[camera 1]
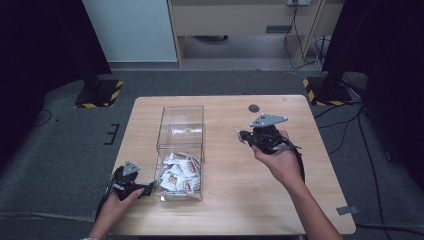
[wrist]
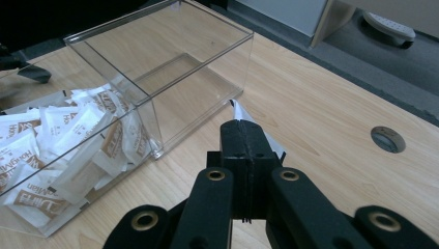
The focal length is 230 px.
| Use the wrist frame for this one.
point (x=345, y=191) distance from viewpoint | 0.288 m |
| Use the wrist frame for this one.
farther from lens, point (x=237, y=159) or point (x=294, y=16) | point (x=294, y=16) |
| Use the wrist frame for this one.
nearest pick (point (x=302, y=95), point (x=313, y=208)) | point (x=313, y=208) |
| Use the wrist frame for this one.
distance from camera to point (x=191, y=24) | 0.386 m |
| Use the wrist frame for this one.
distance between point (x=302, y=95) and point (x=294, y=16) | 1.346 m |
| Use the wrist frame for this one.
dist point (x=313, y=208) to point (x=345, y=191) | 0.276 m |
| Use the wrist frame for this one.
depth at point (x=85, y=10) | 1.271 m |
